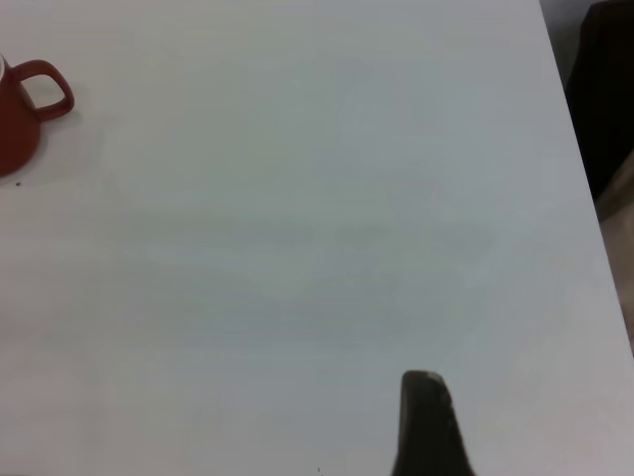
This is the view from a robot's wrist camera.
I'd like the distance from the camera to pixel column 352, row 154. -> 22.8 in from the camera.
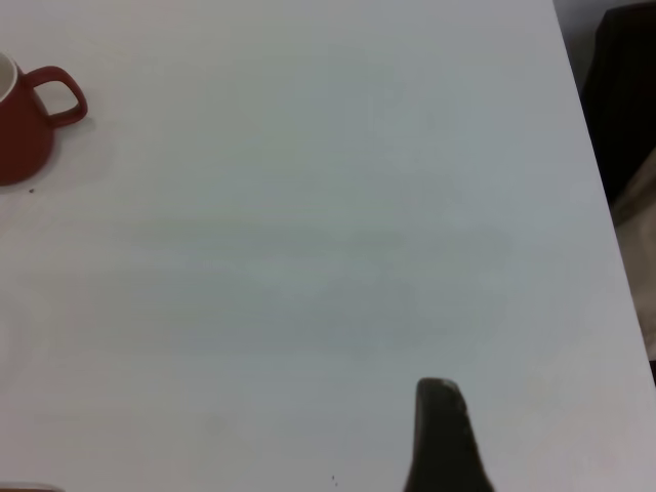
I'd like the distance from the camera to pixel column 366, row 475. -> 17.3 in from the camera.
